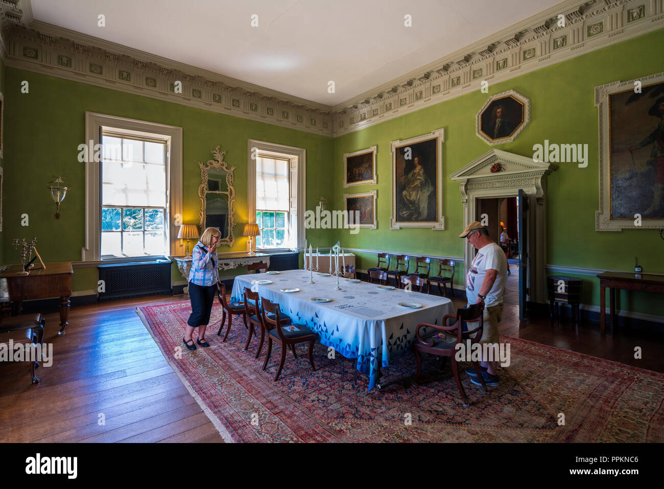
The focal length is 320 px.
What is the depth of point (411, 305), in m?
3.55
